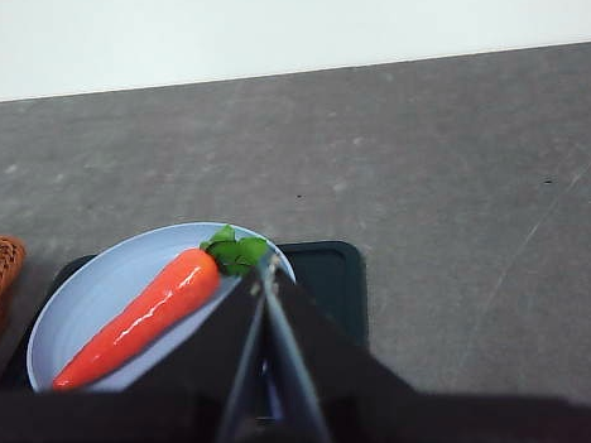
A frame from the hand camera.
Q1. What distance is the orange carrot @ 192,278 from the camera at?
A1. Roughly 0.427 meters

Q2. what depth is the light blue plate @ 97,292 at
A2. Roughly 0.465 meters

